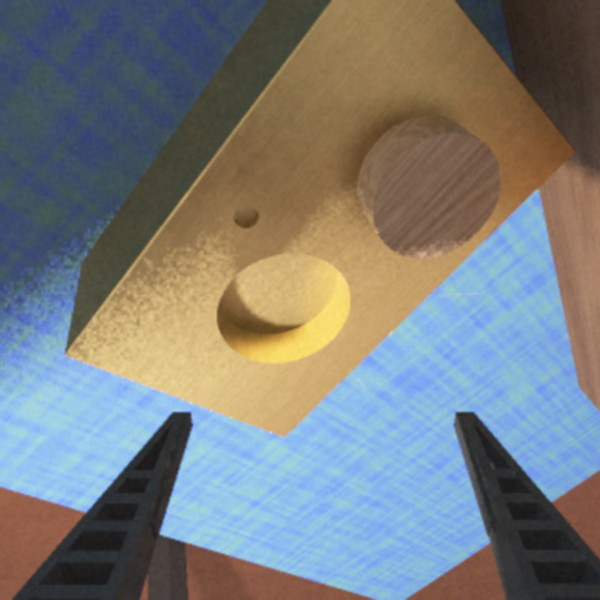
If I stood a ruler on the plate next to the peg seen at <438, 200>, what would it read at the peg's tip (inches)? 0.5
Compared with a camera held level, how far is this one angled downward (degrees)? 52
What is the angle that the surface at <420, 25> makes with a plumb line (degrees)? 90
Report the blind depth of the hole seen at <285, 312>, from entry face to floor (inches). 0.6
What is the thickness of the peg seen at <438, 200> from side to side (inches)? 1.4
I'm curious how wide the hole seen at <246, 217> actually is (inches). 0.3
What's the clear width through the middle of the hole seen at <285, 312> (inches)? 1.7
